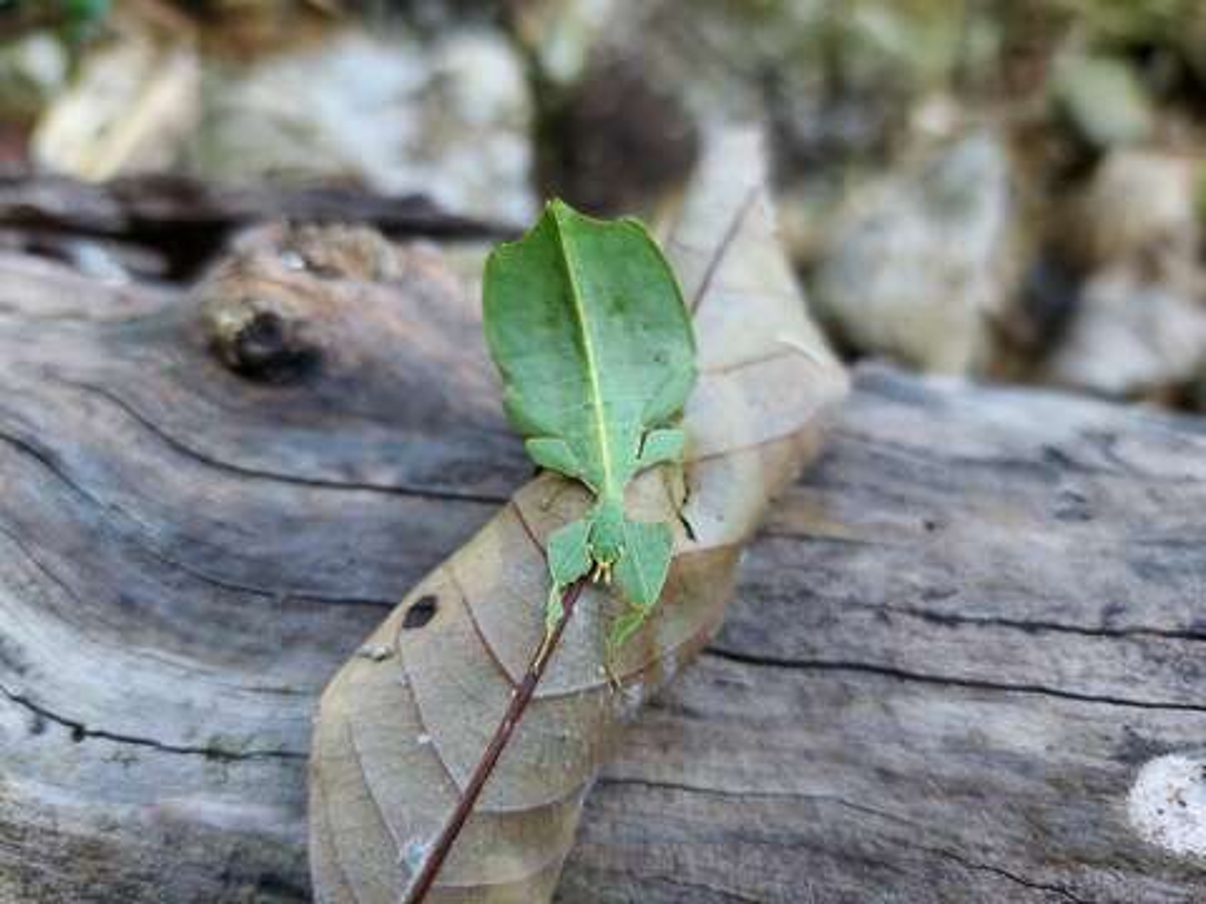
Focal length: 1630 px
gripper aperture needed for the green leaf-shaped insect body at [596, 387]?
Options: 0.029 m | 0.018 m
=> 0.029 m
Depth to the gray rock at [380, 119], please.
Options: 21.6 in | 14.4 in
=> 21.6 in
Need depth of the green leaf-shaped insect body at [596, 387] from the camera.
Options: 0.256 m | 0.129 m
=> 0.256 m
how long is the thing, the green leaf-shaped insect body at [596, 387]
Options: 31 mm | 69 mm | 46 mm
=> 69 mm
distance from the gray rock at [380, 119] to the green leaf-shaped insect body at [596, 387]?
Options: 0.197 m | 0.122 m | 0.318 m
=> 0.318 m
